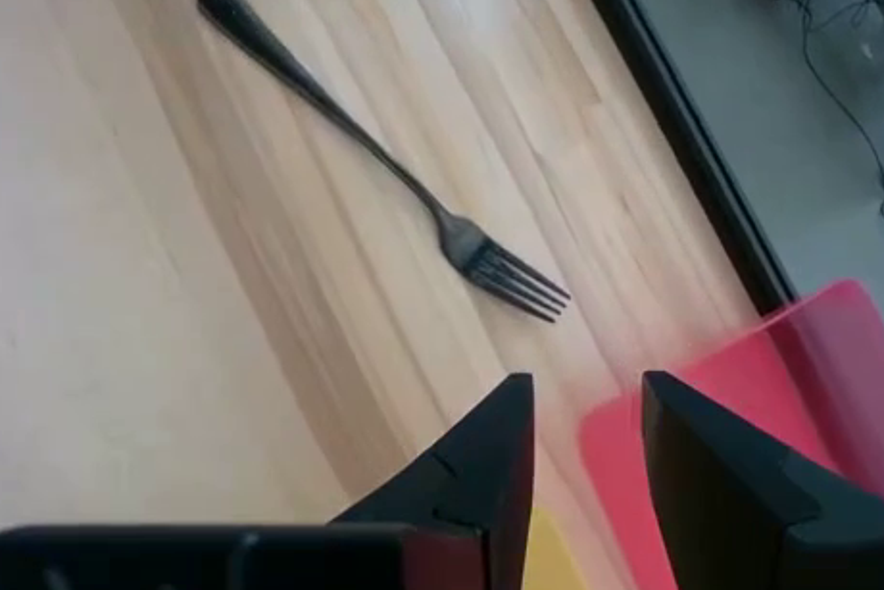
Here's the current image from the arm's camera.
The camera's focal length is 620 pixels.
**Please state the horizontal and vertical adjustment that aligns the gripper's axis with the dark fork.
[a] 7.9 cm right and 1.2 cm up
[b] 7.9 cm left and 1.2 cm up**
b

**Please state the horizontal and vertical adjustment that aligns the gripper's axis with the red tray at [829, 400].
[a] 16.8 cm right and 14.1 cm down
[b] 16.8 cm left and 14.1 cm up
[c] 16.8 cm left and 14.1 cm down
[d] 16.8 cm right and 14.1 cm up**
a

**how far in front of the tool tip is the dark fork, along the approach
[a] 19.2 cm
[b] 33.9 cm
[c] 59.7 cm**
a

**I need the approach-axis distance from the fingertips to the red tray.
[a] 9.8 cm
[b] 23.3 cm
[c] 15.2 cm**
b

